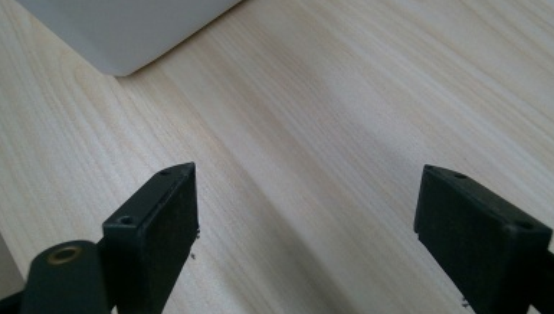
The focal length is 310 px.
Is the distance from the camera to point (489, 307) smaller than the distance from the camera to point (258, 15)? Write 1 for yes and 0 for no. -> 1
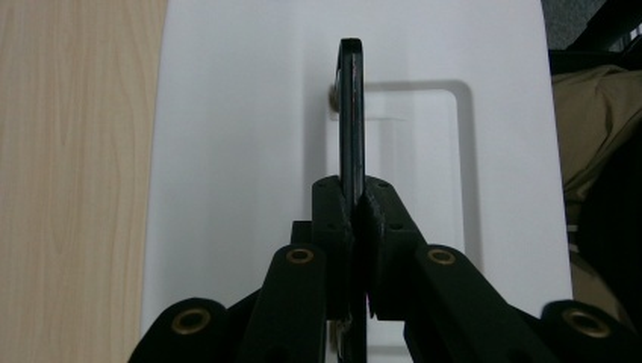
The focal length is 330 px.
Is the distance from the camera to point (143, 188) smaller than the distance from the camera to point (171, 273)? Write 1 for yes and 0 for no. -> 0
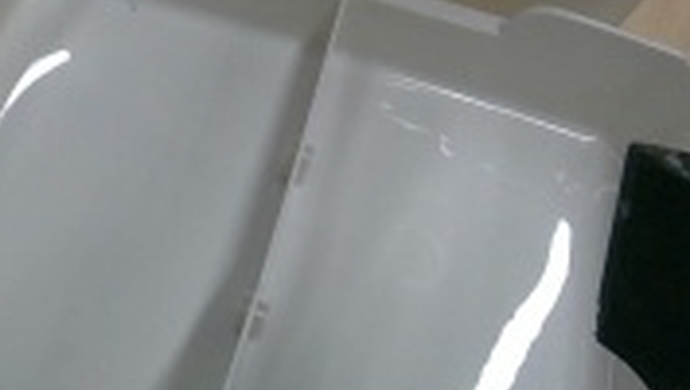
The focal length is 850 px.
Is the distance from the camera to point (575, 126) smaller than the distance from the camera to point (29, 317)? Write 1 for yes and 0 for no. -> 0
